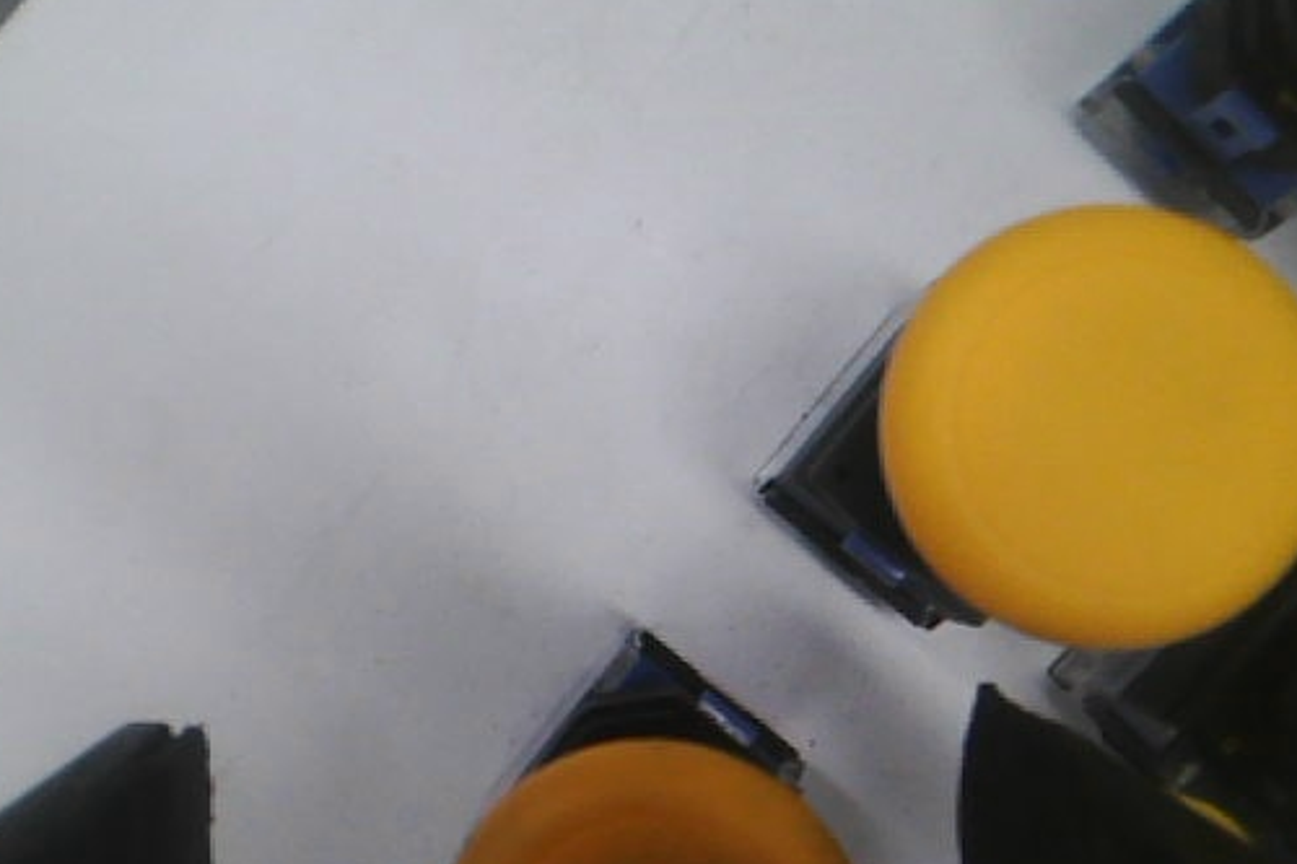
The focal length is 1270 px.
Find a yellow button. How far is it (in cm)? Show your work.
Pixel: (1111, 419)
Opposite edges: (1108, 208), (1108, 644)
Apparent size = 644 - 208 = 436 px
Physical size: about 3.8 cm
Distance = focal length * physical size / apparent size = 1270 * 3.8 / 436 = 11.1 cm
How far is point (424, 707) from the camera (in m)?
0.186
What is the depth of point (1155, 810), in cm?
9.5
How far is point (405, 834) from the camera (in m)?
0.186
